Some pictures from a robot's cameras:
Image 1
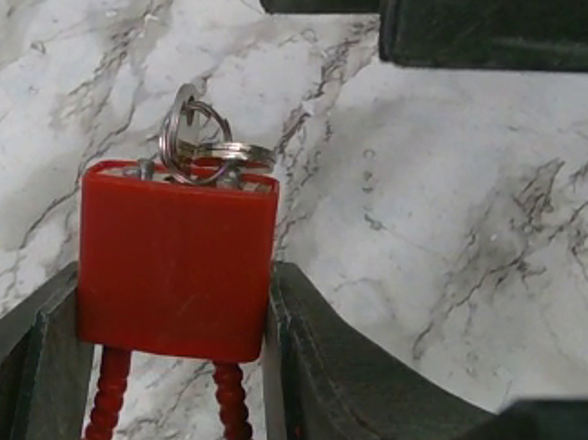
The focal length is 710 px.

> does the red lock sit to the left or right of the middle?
Left
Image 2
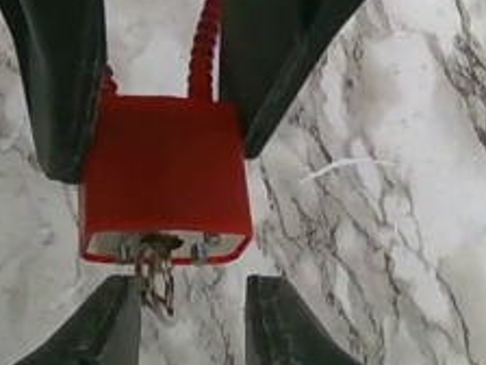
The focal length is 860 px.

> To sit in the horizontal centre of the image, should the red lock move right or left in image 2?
Right
